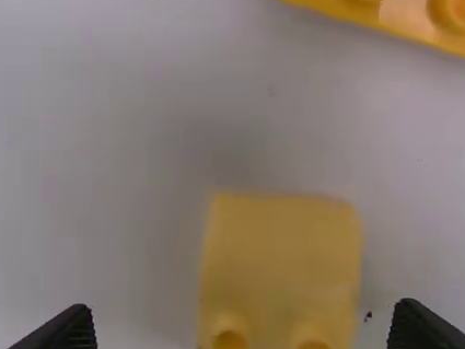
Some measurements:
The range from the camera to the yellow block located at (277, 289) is 8 centimetres.
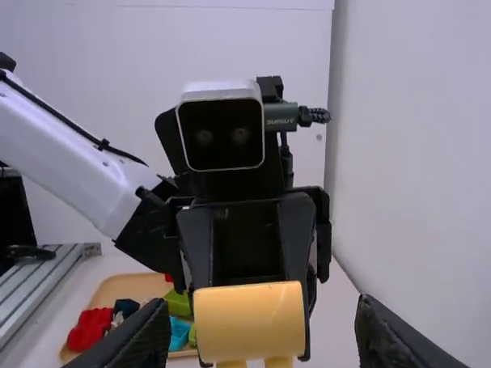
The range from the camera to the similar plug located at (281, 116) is 17 centimetres.
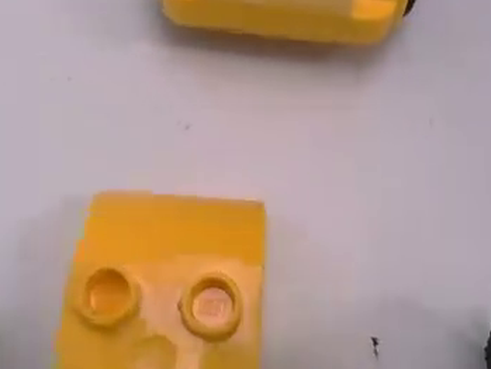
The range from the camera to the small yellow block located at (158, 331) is 8 centimetres.
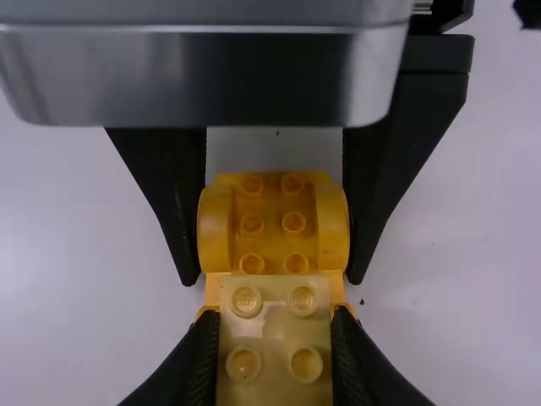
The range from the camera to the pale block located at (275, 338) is 9 centimetres.
